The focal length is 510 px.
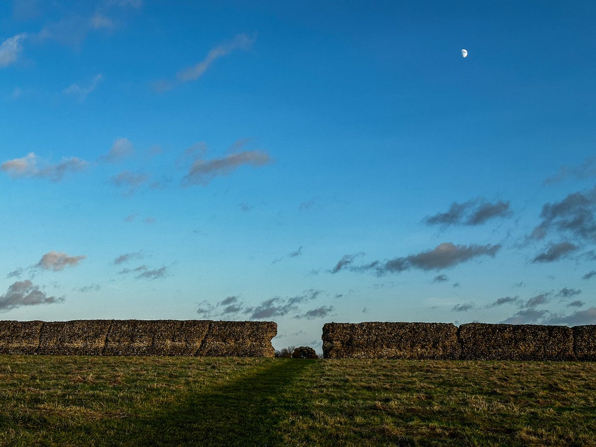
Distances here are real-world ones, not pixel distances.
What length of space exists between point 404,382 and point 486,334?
52.8ft

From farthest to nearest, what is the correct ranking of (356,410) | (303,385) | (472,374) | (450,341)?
(450,341) → (472,374) → (303,385) → (356,410)

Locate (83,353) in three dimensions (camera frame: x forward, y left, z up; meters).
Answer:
(34.59, 14.57, -8.84)

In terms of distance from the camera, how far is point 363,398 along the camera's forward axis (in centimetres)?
1448

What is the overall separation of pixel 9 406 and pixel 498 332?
2744 cm

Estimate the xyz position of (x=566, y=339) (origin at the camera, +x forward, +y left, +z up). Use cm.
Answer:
(3094, -1632, -707)

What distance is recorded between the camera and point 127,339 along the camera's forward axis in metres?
34.6

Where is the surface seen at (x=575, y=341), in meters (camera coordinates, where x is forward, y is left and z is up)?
(30.89, -16.80, -7.18)

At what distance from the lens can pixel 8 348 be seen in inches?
1421

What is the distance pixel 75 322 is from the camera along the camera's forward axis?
36.0m

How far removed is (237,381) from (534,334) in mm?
21056

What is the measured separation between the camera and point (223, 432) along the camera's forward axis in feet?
35.5

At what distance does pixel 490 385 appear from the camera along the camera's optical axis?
56.1 feet

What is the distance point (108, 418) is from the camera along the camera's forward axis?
11758 millimetres

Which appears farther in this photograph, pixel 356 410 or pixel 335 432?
pixel 356 410

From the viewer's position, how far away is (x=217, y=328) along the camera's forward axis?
34.0 m

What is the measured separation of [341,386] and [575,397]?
699cm

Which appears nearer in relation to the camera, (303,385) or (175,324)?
(303,385)

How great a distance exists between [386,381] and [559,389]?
18.1ft

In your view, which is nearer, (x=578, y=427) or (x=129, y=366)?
(x=578, y=427)

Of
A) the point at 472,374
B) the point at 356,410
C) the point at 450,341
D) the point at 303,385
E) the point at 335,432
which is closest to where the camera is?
the point at 335,432

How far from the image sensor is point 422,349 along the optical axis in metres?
31.8

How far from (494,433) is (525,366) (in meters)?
15.1
